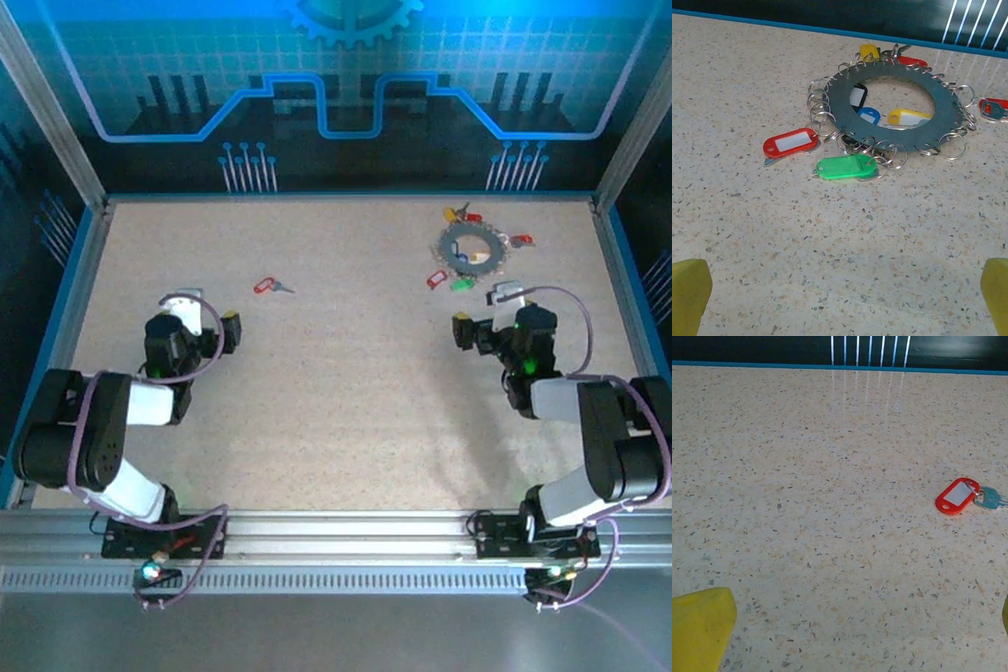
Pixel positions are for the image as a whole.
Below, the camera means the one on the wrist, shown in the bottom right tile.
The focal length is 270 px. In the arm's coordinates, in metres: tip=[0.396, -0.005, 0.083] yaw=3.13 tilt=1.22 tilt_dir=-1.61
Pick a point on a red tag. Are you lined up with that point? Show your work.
Red tag: at (959, 496)
Spot straight below the gripper: (858, 657)
Offset right in the image: about 0.080 m
Offset up in the image: about 0.122 m
Image right, in the arm's axes = (cos(yaw), sin(yaw)) = (cos(3.13), sin(3.13)) = (-1.000, 0.012)
Image up, in the arm's axes = (-sin(yaw), cos(yaw)) = (-0.012, -1.000)
Move = offset right * image right + offset up * image up = 0.080 * (-1.000, 0.012) + 0.122 * (-0.012, -1.000) = (-0.081, -0.121) m
New position = tip + move = (0.396, -0.005) + (-0.081, -0.121) = (0.315, -0.126) m
Distance to move = sqrt((-0.081)^2 + (-0.121)^2) = 0.146 m
Lined up (within 0.02 m)? 0.146 >= 0.02, so no
